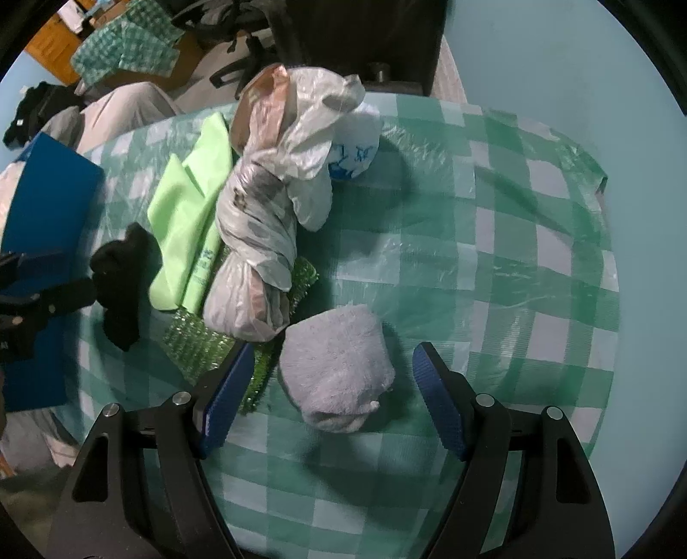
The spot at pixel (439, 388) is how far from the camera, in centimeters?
8.4 centimeters.

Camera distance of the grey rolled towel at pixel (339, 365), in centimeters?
10.9 centimeters.

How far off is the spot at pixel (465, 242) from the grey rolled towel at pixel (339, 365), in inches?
4.1 inches.

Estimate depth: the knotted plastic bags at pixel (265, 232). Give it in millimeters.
117 millimeters.

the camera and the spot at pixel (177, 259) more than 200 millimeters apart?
No.

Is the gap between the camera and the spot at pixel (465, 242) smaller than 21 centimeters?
Yes.

